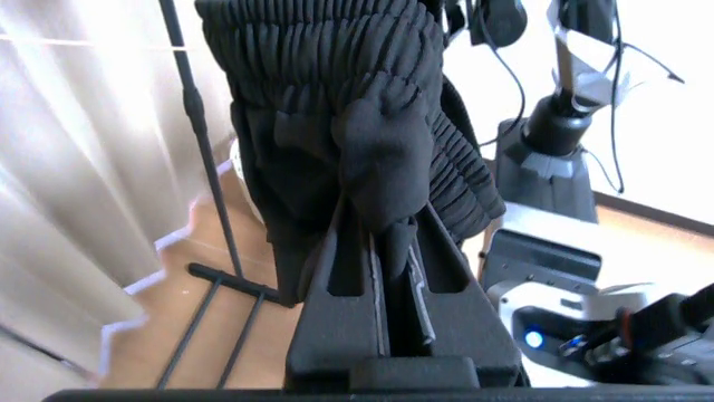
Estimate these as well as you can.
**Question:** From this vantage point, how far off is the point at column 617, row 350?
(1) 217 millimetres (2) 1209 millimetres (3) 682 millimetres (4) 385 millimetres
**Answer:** 4

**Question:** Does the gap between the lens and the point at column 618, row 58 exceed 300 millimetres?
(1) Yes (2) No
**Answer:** 1

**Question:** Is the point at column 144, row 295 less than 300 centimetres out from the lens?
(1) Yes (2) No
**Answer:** 1

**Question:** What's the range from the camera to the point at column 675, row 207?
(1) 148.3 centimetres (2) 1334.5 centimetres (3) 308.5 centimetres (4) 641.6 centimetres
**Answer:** 1

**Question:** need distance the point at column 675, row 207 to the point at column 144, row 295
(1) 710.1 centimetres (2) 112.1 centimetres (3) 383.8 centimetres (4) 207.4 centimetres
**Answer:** 4

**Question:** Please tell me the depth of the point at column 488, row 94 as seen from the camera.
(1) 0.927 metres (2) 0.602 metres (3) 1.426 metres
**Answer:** 3

